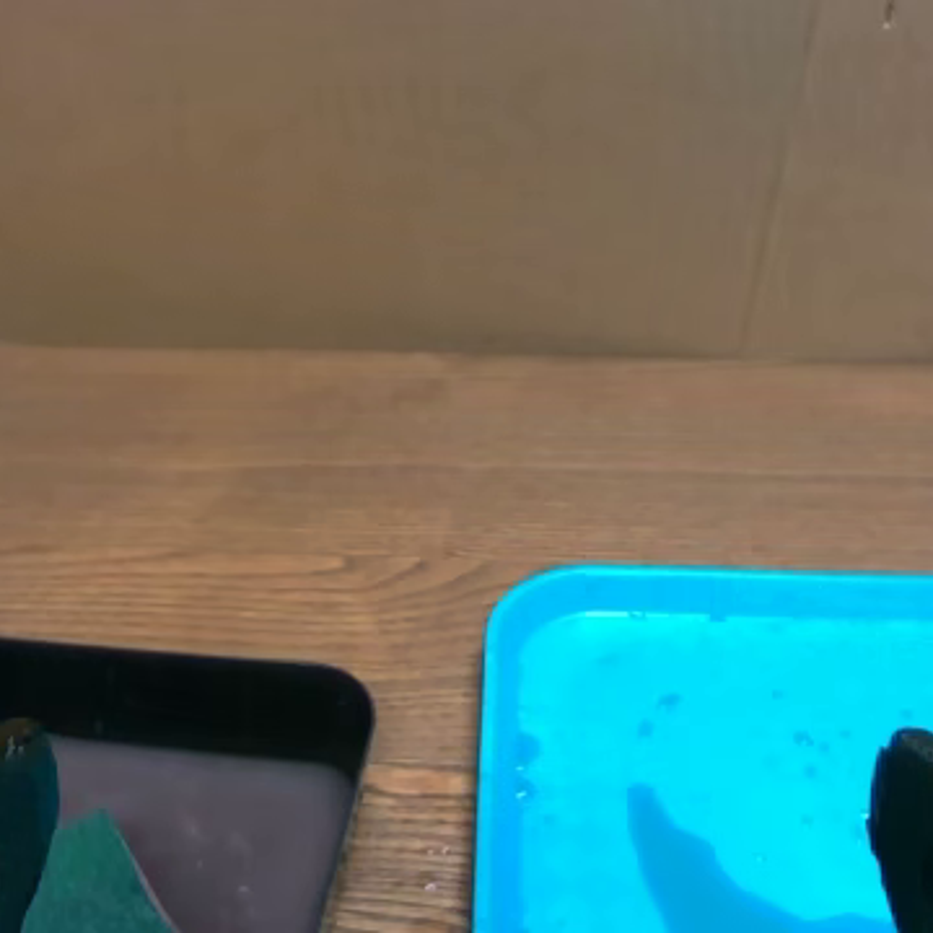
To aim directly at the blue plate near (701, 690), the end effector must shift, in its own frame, down.
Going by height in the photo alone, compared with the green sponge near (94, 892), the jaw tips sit higher.
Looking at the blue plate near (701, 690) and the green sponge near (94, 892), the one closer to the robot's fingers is the green sponge.
